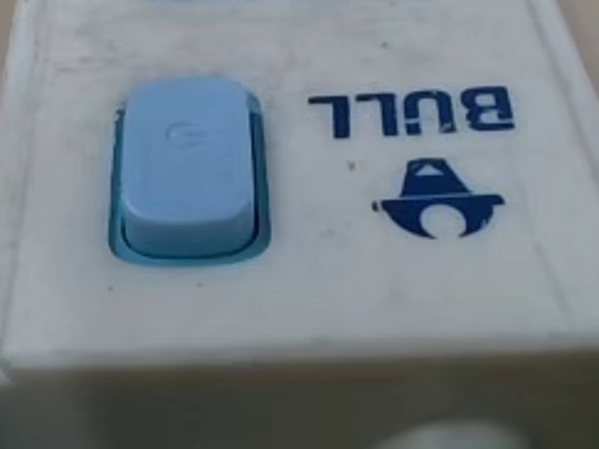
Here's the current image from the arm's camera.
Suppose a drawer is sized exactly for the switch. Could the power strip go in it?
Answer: no
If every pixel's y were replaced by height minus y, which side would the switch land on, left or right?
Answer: left
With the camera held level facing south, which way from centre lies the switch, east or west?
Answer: east
